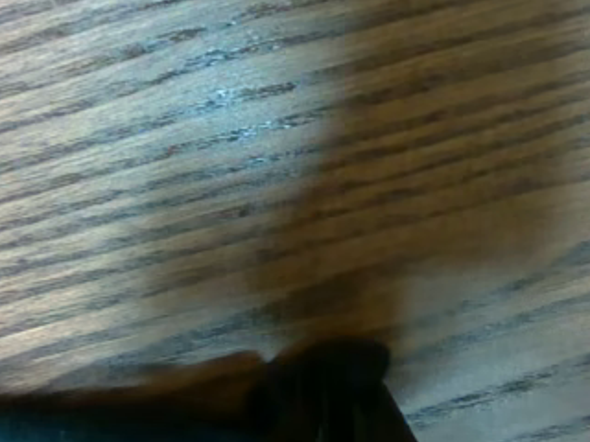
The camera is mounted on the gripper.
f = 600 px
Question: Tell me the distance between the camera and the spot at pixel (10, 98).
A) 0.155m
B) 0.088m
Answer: B

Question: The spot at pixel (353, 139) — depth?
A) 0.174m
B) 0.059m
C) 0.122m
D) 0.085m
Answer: D

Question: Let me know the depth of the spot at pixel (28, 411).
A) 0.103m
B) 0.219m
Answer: A

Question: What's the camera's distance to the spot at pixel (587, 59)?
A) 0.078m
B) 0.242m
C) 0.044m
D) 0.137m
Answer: A

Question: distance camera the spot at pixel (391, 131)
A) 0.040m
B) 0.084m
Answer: B

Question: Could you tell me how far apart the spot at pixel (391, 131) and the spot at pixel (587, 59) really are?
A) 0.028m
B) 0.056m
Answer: A

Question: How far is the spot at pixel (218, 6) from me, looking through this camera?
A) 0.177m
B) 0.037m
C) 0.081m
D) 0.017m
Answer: C

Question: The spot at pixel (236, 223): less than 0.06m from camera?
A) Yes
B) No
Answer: B

